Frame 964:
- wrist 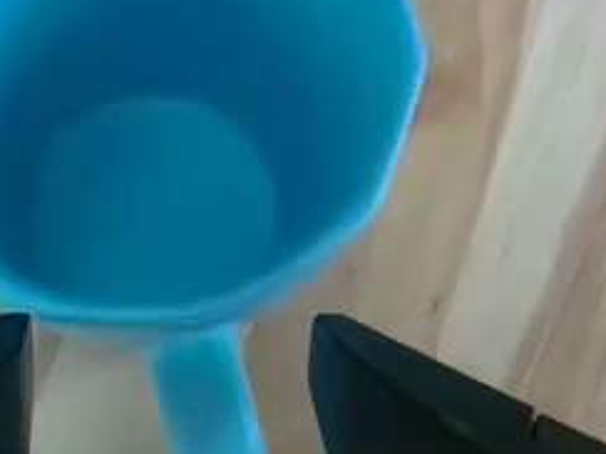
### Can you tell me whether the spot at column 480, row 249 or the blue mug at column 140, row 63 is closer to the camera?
blue mug at column 140, row 63

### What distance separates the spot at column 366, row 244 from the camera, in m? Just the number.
0.219

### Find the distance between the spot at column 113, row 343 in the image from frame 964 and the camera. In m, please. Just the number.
0.201

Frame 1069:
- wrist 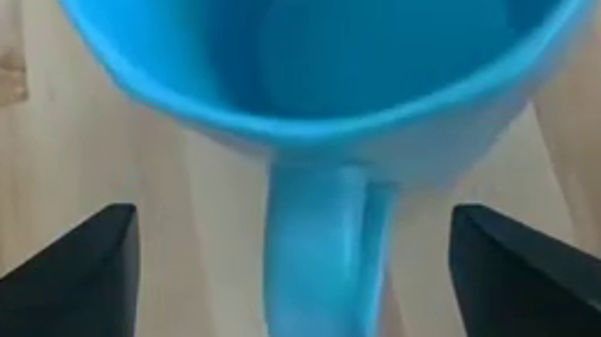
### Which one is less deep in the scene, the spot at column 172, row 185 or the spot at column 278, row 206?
spot at column 278, row 206

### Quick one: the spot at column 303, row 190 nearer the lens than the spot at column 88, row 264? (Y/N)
N.

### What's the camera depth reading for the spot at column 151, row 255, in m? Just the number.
0.201

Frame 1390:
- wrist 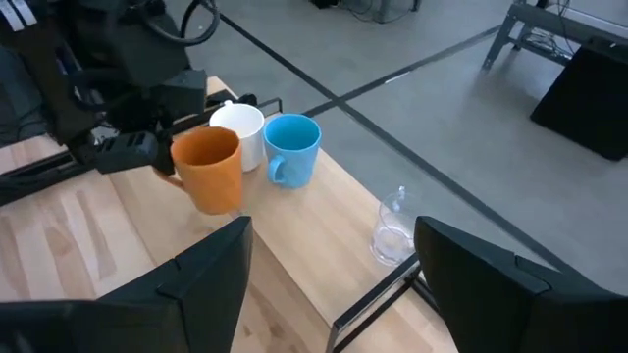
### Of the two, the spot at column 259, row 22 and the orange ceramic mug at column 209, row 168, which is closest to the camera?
orange ceramic mug at column 209, row 168

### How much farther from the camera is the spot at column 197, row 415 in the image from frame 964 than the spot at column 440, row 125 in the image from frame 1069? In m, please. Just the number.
0.103

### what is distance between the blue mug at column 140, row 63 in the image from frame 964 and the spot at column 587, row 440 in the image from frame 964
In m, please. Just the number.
0.141

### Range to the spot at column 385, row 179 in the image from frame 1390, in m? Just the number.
1.904

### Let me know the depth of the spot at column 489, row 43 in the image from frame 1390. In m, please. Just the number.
3.185

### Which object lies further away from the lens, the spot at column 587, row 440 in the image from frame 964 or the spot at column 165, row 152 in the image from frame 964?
spot at column 165, row 152 in the image from frame 964

